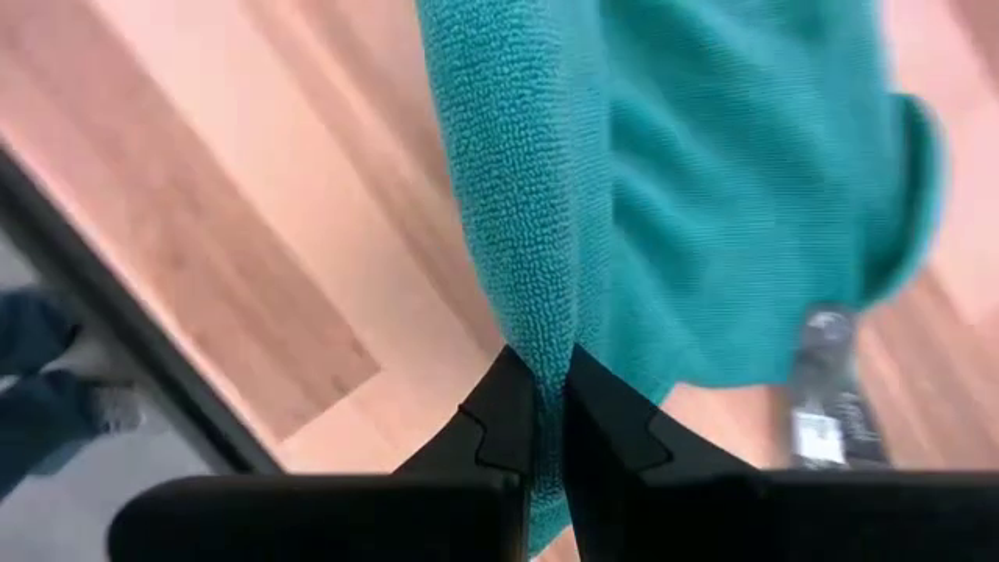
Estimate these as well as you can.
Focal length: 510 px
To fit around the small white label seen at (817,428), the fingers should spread 1.6 cm.
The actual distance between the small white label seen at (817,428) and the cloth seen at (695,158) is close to 10.2 cm.
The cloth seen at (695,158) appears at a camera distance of 16.0 cm.
